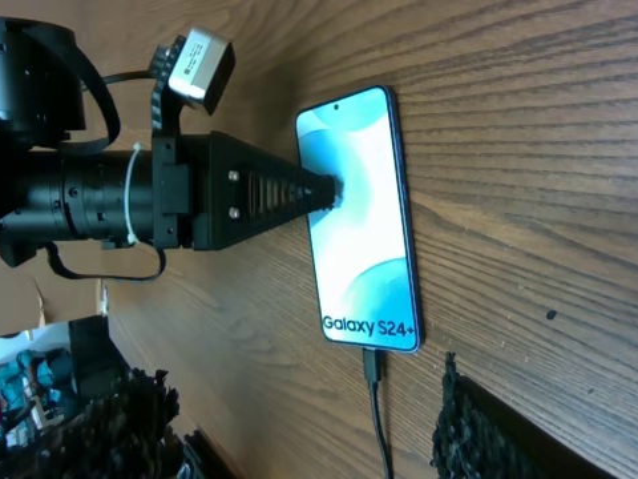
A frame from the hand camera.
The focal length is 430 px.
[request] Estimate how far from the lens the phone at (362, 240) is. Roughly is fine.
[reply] 11 in.
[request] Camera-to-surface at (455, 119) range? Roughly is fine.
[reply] 9 in.
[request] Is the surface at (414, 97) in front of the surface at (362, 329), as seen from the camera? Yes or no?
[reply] Yes.
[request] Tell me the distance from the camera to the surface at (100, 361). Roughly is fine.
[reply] 122 in.
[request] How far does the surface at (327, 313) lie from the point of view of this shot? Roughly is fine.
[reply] 12 in.
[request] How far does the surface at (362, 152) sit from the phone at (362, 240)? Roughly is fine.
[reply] 2 in.
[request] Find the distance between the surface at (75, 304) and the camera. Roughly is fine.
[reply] 31 in.
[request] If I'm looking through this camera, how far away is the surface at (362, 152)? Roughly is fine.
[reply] 10 in.
